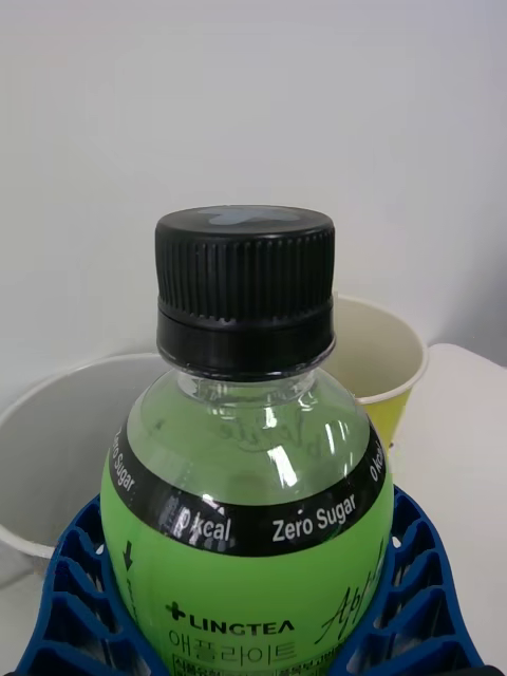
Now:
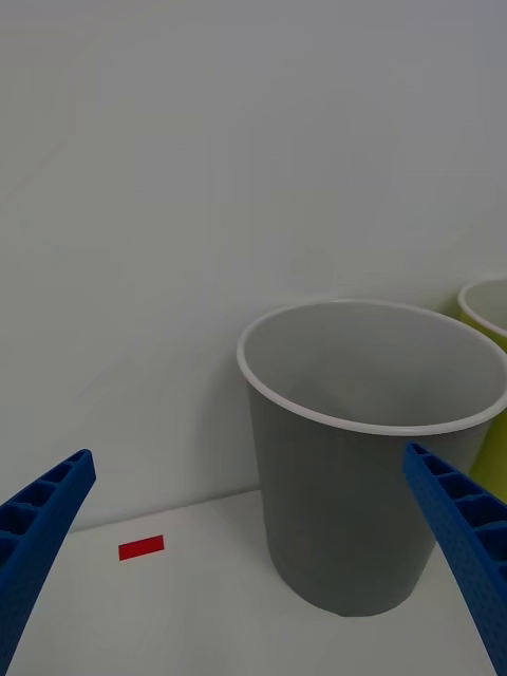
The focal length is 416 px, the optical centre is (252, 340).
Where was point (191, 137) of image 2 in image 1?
out of view
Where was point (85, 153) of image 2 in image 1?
out of view
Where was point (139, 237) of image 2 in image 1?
out of view
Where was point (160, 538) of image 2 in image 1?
out of view
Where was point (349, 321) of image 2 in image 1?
[127, 379]
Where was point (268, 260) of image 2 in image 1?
[16, 341]
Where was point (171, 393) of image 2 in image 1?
out of view
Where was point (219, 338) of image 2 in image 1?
out of view
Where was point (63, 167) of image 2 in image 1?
out of view
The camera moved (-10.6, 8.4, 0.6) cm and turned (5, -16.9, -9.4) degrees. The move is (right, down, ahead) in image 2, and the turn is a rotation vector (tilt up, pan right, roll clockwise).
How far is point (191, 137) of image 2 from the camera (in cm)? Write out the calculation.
Match in image 1: out of view, so can't triangulate
Estimated depth ≈ 32.7 cm
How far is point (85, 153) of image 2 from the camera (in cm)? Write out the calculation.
Match in image 1: out of view, so can't triangulate
Estimated depth ≈ 30.9 cm
